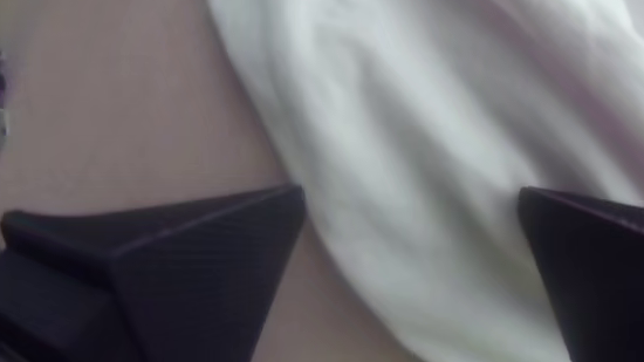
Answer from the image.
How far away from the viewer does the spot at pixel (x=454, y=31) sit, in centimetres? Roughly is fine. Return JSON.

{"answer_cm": 13}

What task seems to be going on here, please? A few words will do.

Possibly picking up or folding a cloth

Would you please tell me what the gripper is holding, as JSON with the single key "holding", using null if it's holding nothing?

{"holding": null}

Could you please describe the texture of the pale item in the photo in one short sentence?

It has soft, wrinkled folds running diagonally across it.

